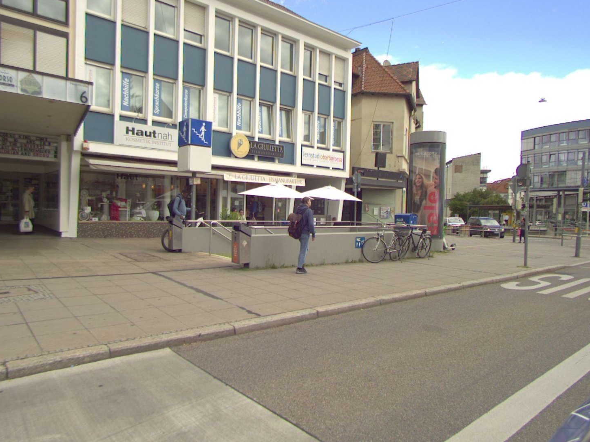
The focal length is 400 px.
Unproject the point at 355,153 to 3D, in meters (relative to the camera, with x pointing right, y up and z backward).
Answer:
(3.75, 4.07, -25.74)

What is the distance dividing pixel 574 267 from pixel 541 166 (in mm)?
75685

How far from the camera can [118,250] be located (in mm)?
10395

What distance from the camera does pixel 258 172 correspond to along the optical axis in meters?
17.1

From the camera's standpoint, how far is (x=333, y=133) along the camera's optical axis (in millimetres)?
21190

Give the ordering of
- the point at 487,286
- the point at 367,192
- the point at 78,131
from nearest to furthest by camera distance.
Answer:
the point at 487,286 < the point at 78,131 < the point at 367,192

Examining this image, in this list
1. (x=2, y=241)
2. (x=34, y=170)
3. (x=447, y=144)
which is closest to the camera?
(x=2, y=241)

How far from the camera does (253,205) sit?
19.8 m

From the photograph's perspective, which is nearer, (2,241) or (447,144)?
(2,241)

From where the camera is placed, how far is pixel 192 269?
8300 mm

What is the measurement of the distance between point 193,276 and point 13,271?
3.10m

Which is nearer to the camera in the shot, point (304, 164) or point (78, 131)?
point (78, 131)

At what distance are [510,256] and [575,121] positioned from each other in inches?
2821

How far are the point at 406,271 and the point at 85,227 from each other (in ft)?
35.1

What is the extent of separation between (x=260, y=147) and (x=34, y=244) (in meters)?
10.00

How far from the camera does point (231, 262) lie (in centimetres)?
939

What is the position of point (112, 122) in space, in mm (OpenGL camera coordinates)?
(-6410, 3339, -13669)

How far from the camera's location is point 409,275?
30.5ft

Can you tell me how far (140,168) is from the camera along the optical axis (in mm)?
13718

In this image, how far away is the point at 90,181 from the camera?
58.3ft

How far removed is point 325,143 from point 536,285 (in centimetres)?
1340

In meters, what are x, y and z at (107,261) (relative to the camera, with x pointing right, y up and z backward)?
(-4.08, -0.86, -8.50)
